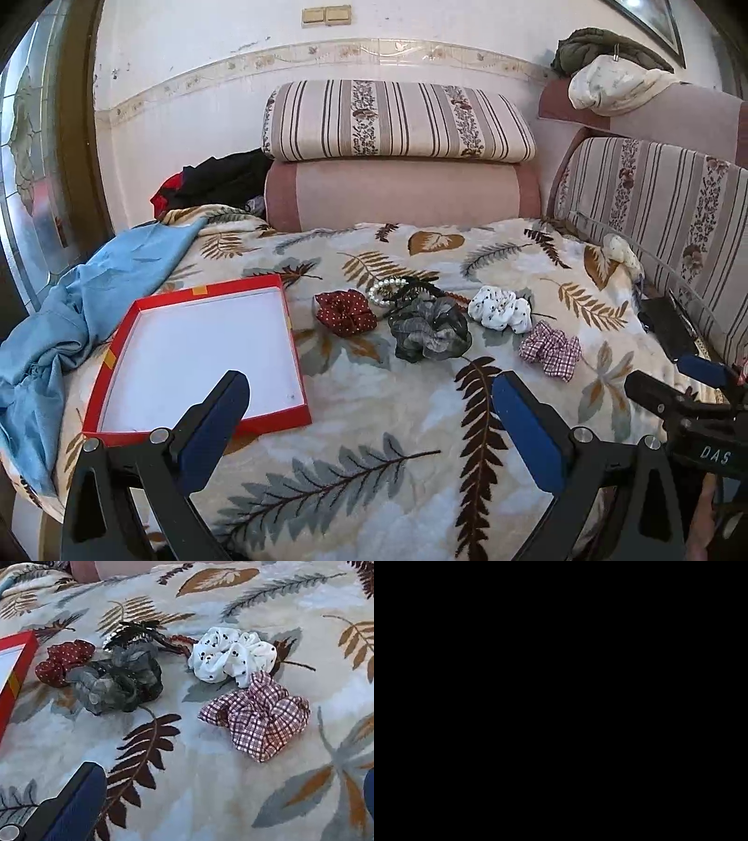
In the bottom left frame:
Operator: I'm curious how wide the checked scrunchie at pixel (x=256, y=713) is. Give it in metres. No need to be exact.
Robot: 0.06 metres.
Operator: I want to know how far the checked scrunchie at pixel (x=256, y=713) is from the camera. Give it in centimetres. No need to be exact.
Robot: 26 centimetres.
